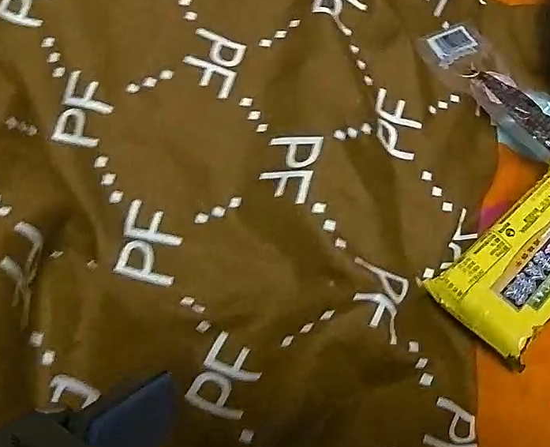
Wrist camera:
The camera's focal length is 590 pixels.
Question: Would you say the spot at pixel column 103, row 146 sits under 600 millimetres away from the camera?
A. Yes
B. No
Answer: A.

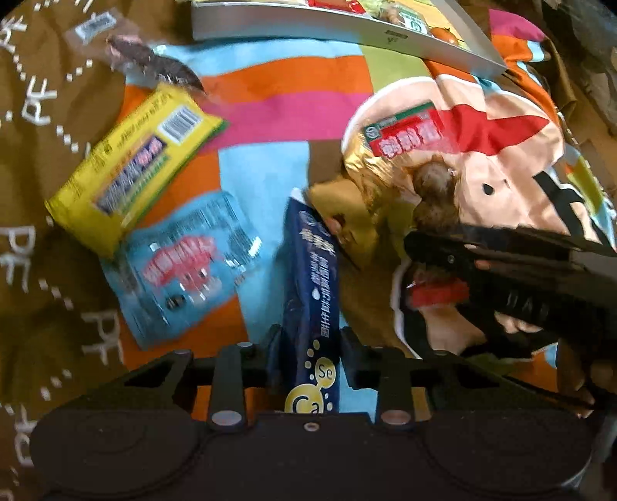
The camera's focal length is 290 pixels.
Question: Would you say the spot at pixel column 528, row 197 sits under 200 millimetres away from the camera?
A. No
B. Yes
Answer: A.

